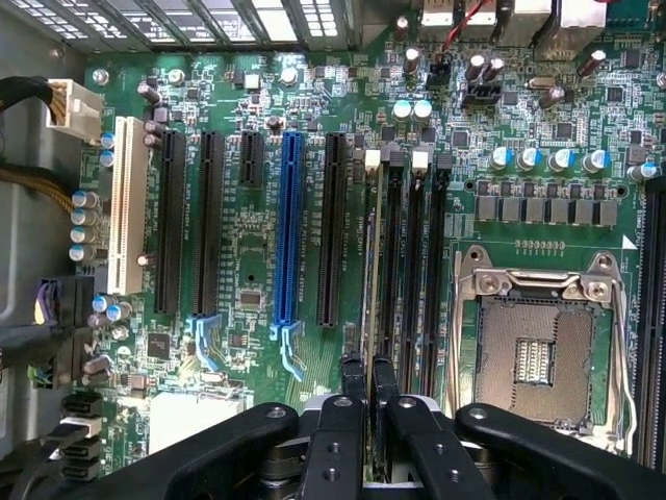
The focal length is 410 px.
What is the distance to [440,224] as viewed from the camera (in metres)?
0.188

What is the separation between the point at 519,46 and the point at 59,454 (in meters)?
0.301

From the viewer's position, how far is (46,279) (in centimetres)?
18.9

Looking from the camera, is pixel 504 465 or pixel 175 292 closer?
pixel 504 465

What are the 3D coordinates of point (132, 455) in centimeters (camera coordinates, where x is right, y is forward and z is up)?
(-10.4, 21.1, -10.5)

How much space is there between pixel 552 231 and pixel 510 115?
0.186ft

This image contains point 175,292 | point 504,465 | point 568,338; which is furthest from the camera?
point 175,292

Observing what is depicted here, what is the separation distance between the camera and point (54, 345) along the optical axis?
0.160m

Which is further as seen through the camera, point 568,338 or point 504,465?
point 568,338

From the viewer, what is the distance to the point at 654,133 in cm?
18.0

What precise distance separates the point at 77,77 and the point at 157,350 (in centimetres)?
14.8

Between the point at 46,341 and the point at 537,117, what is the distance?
0.745 feet

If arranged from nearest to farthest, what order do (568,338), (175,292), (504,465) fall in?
(504,465), (568,338), (175,292)

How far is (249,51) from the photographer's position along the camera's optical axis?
7.97 inches

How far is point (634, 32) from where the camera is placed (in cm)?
18.1

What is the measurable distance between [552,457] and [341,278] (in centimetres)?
12.4

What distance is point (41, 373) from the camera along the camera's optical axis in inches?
6.95

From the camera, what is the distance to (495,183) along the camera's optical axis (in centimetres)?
18.8

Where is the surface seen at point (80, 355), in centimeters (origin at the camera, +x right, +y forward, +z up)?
(-12.8, 20.6, -5.1)

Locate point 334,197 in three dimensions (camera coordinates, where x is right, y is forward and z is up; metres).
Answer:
(0.001, 0.192, 0.027)

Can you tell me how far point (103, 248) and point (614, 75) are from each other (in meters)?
0.259

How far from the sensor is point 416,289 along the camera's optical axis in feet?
0.625
